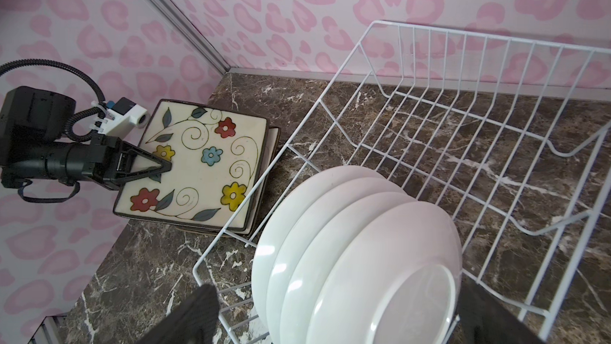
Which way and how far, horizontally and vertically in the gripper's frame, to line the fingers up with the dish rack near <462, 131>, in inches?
7.8in to the right and 2.1in down
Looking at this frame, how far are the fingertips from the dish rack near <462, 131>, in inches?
~14.6in
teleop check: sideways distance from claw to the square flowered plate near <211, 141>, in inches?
9.4in to the left
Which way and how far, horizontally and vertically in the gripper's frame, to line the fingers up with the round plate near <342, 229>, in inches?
0.2in to the right and 2.1in down
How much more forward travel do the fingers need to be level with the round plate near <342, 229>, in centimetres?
~9.5cm
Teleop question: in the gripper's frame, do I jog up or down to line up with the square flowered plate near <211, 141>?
Down
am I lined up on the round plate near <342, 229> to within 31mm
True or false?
False
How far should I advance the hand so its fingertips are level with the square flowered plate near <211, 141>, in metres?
~0.365m
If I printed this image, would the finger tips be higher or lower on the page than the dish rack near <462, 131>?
Lower
